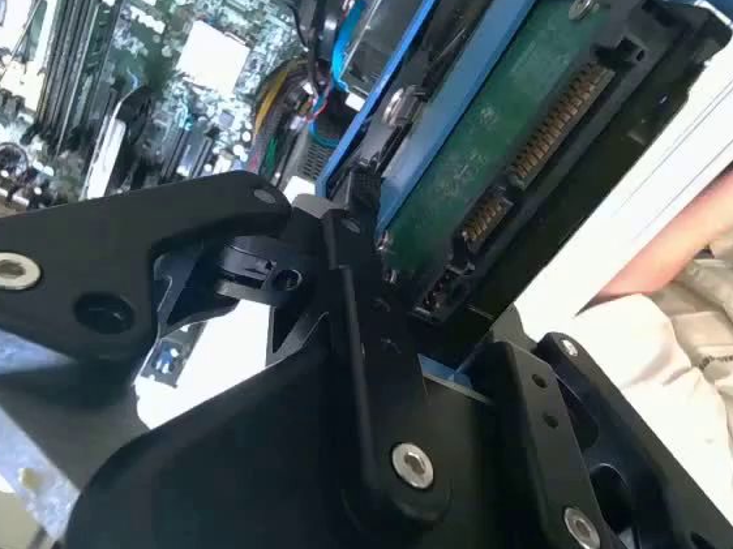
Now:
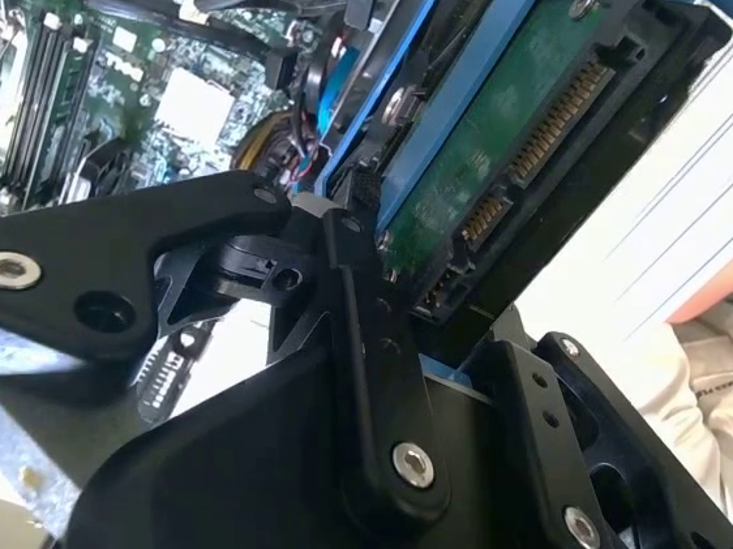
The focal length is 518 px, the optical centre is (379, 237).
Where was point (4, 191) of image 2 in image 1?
[36, 138]
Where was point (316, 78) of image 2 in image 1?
[331, 26]
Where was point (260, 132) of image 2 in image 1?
[274, 80]
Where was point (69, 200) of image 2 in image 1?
[104, 145]
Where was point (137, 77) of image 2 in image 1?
[159, 30]
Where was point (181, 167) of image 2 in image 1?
[200, 114]
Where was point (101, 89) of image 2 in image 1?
[125, 41]
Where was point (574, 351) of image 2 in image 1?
on the gripper
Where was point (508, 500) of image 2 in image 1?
on the gripper
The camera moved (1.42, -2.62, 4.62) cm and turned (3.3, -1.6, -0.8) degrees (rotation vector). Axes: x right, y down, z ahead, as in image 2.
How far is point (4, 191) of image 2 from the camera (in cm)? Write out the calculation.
Same point in image 1: (36, 138)
Lens distortion: small
Corrected for the turn = (36, 138) rotated by (-3.3, 1.6, 0.8) degrees = (61, 166)
Parallax in x = 61 - 4 = 57 px
Pixels from centre = 61 - 379 = -318 px
Depth = (focal length * move right - pixels from centre * move ahead) / parallax = (518 * 1.42 - (-318) * 4.62) / 57 = (735.56 - (-1469.16)) / 57 = 2204.72 / 57 = 38.7 cm
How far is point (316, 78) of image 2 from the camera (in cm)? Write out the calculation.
Same point in image 1: (331, 26)
Lens distortion: small
Corrected for the turn = (331, 26) rotated by (-3.3, 1.6, 0.8) degrees = (349, 60)
Parallax in x = 349 - 316 = 33 px
Pixels from centre = 349 - 379 = -30 px
Depth = (focal length * move right - pixels from centre * move ahead) / parallax = (518 * 1.42 - (-30) * 4.62) / 33 = (735.56 - (-138.6)) / 33 = 874.16 / 33 = 26.5 cm
